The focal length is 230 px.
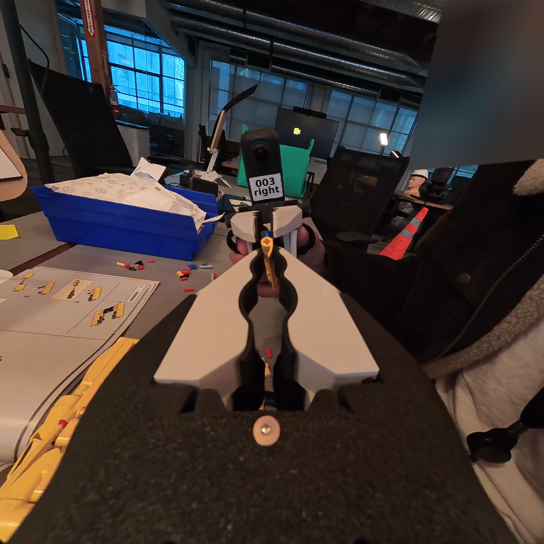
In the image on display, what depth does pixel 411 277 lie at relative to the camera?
35.3cm

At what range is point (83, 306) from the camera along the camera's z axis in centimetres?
31.7

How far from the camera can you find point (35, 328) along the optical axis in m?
0.27

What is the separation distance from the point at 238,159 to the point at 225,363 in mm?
3649

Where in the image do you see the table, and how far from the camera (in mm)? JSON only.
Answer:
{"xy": [88, 253], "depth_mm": 438}

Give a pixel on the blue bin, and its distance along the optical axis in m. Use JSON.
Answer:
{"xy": [126, 220], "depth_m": 0.429}

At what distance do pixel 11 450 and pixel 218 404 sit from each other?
0.754 feet

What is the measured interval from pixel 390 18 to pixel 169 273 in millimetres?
5303

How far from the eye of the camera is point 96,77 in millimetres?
3177

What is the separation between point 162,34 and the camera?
4.38 metres

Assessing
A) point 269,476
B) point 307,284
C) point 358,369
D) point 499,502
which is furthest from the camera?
point 499,502

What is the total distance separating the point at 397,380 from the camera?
0.06 metres

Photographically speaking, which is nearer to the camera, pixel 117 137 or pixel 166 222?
pixel 166 222

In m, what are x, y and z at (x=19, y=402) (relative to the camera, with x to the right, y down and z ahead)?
(-0.204, 0.105, 0.184)

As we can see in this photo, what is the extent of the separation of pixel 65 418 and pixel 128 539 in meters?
0.17

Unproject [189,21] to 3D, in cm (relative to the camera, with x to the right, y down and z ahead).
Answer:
(-162.6, -492.9, 449.4)

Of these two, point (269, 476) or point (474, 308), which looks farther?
point (474, 308)

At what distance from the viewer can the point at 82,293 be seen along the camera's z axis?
13.33 inches

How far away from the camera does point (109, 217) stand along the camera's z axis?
426mm
